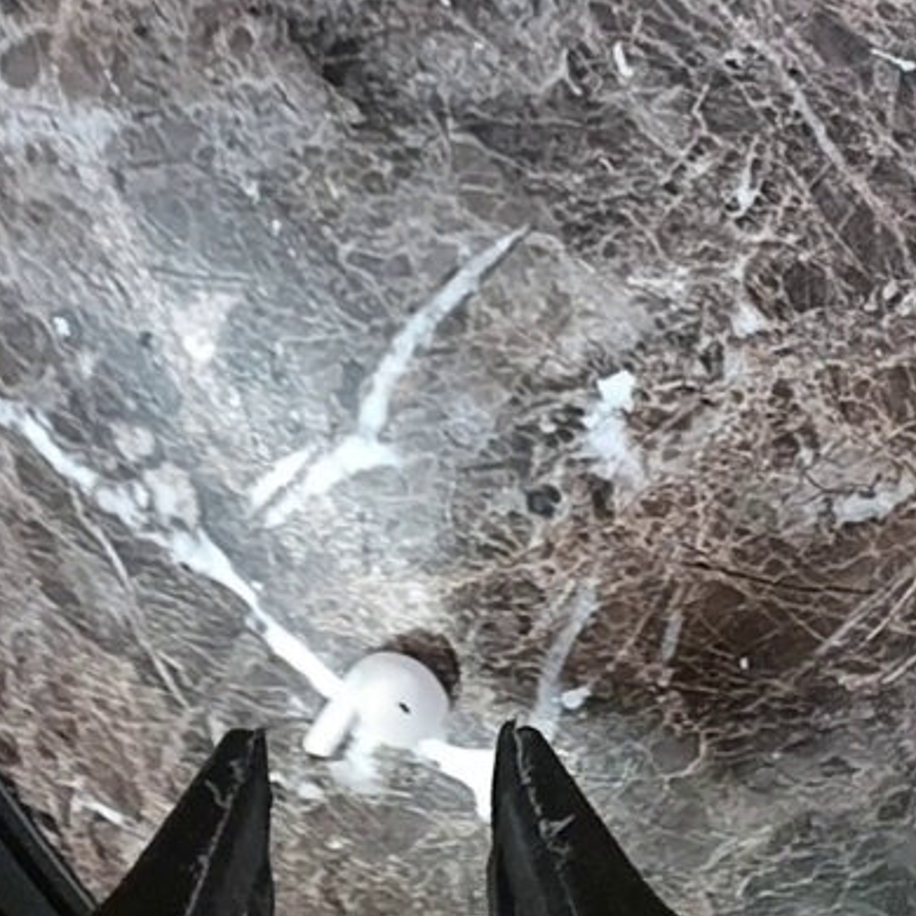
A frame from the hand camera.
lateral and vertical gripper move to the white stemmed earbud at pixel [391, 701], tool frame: Right 0.2 centimetres, down 2.5 centimetres.
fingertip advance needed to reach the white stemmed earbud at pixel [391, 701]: 3.2 centimetres.
